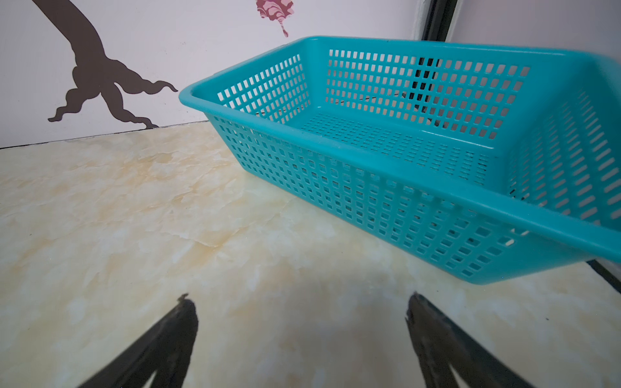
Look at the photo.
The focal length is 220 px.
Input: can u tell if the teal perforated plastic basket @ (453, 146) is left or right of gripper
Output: right
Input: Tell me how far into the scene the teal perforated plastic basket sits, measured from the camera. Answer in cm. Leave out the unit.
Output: 29.4
